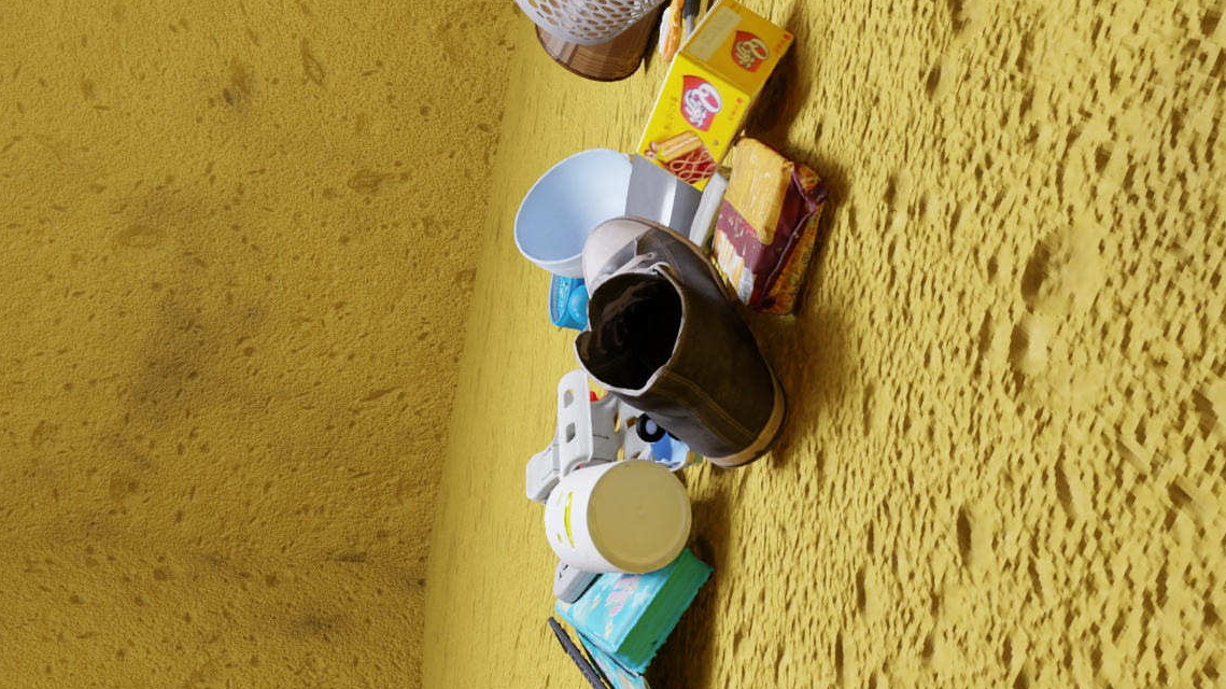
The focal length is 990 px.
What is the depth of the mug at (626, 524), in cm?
73.5
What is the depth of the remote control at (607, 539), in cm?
84.6
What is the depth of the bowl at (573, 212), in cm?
105.7
